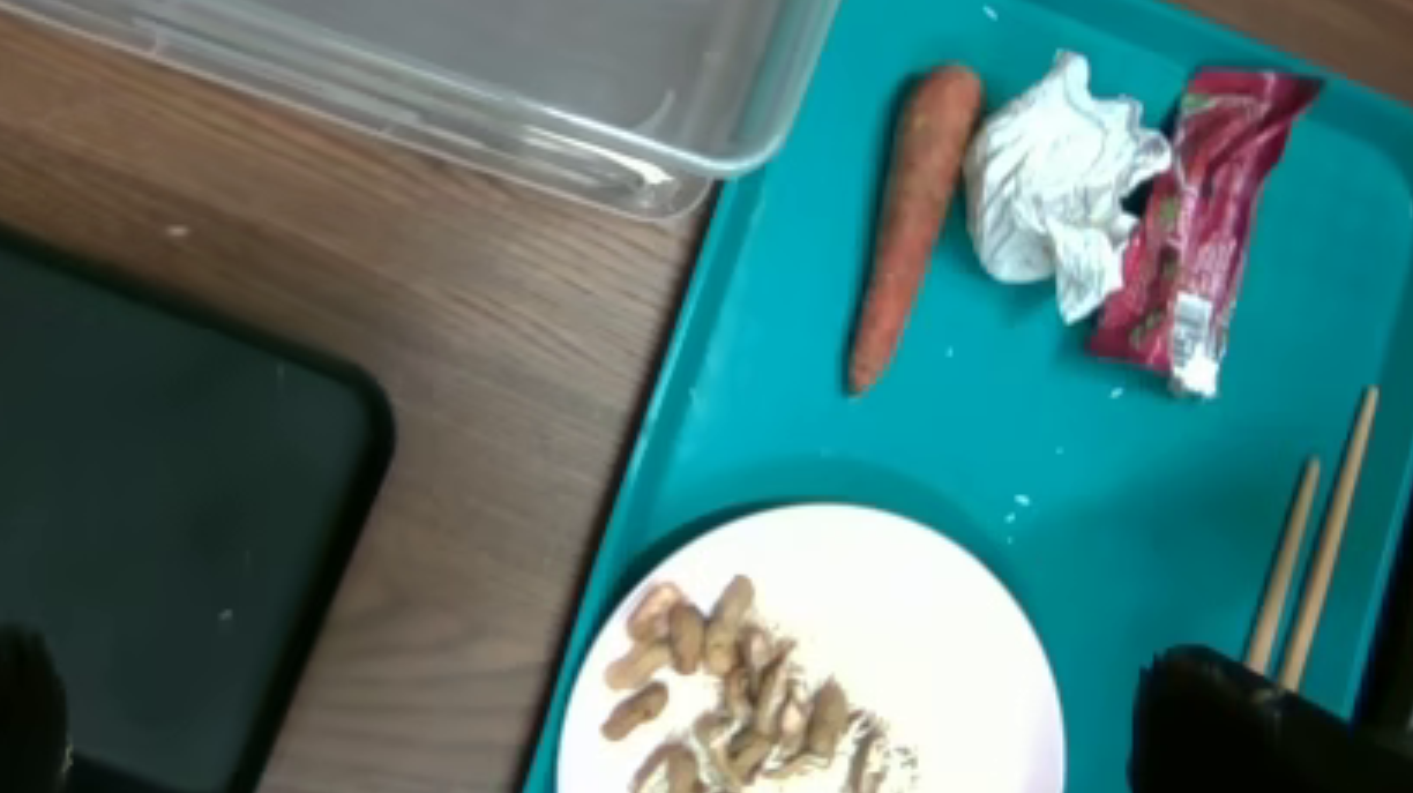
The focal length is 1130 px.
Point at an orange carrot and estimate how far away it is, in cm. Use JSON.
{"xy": [950, 95], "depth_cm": 40.9}
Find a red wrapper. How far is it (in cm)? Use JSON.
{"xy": [1165, 316], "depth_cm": 42.0}
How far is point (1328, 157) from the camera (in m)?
0.463
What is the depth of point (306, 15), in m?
0.402
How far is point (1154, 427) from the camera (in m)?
0.445
